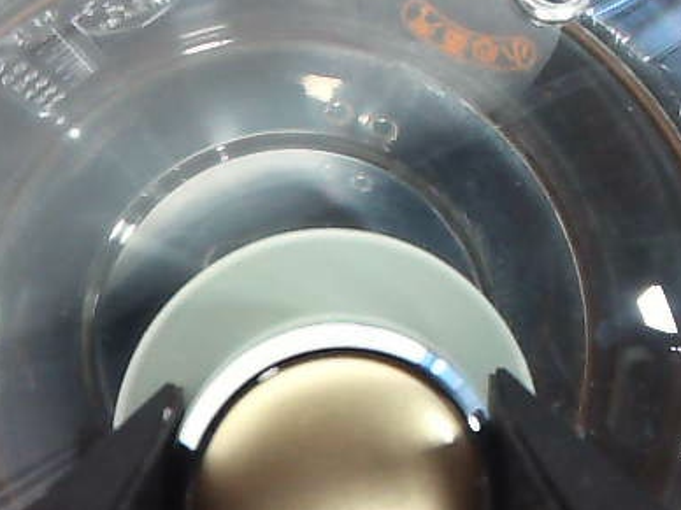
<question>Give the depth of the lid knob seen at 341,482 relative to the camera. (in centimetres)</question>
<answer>10.7</answer>
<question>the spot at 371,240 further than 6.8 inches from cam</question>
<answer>No.</answer>
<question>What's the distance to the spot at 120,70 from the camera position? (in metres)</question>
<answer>0.210</answer>
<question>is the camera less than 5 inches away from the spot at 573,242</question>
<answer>No.</answer>
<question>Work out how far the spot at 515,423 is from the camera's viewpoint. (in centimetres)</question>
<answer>11.0</answer>
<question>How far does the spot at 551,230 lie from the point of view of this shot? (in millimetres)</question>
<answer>262</answer>
